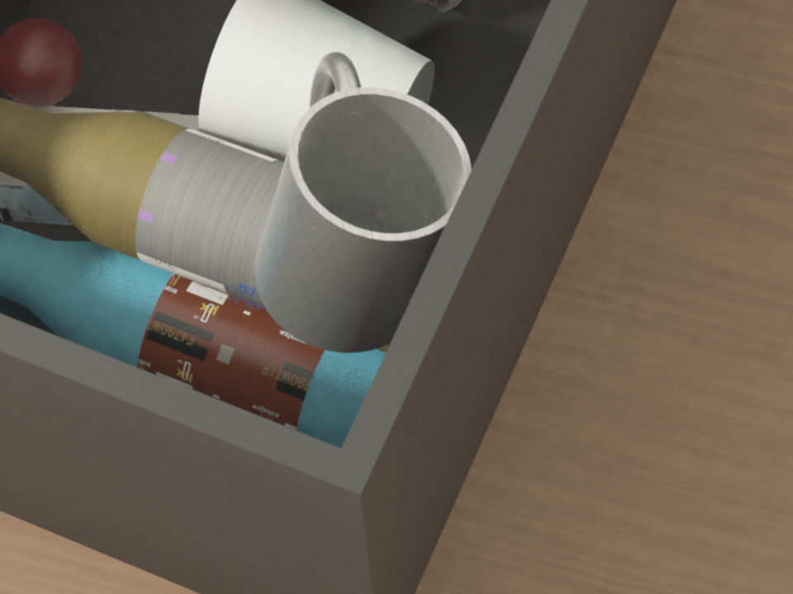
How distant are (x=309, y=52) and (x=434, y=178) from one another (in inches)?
4.55

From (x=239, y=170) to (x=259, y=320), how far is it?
67mm

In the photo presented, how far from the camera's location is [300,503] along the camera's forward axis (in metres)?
0.78

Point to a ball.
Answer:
[39, 62]

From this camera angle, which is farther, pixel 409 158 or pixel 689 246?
pixel 689 246

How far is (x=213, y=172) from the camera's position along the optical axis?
919 mm

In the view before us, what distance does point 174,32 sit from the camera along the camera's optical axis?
1.07 metres

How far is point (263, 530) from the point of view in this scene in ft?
2.72

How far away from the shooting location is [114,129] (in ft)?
3.06

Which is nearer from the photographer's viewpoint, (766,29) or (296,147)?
(296,147)

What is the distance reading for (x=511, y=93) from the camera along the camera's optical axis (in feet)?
2.64

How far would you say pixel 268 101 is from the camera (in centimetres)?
94.1

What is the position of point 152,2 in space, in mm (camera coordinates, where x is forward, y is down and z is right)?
(1081, -142, -118)

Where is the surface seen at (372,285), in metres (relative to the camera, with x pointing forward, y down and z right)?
(0.826, -0.004, -0.009)

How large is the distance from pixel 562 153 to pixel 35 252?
24.0cm

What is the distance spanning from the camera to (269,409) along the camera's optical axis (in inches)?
37.03

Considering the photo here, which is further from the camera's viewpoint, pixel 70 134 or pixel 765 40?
pixel 765 40

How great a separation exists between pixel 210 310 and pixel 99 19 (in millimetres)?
203
